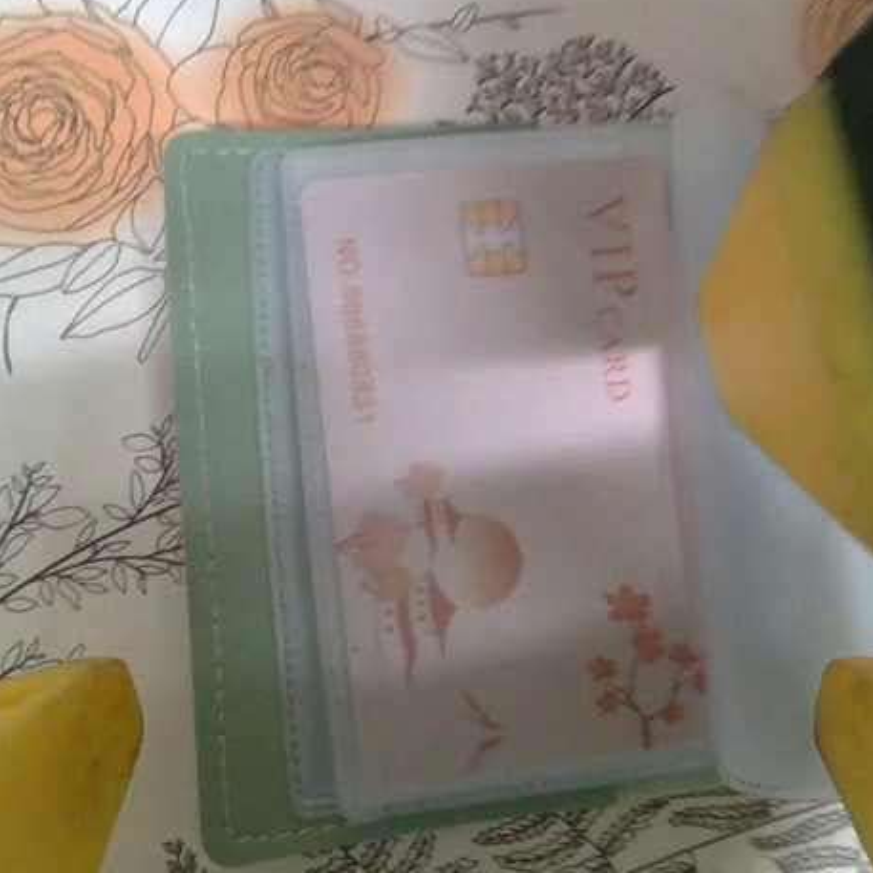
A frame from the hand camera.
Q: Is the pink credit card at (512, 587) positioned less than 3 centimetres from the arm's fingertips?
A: Yes
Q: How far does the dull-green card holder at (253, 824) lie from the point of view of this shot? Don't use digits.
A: Ten centimetres
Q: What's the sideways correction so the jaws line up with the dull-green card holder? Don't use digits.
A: Left by three centimetres
